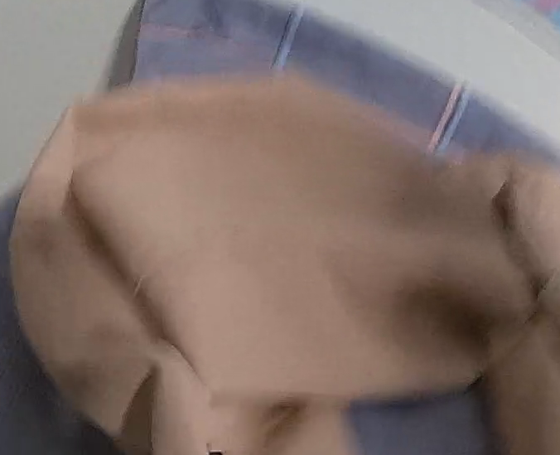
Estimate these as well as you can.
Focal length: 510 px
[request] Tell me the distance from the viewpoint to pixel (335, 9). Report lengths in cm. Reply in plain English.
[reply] The z-distance from the camera to pixel (335, 9) is 44.3 centimetres.
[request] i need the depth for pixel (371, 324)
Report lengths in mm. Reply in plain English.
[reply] In camera coordinates, pixel (371, 324) has a depth of 198 millimetres.
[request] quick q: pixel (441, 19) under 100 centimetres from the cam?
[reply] Yep
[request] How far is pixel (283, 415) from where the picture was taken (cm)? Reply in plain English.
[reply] Pixel (283, 415) has a depth from the camera of 16.1 centimetres.
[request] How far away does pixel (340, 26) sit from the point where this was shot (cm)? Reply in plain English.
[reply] Seen from the camera, pixel (340, 26) lies at a depth of 44.3 centimetres.
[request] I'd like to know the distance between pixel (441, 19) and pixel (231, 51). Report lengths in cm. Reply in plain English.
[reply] distance from pixel (441, 19) to pixel (231, 51) is roughly 19.6 centimetres
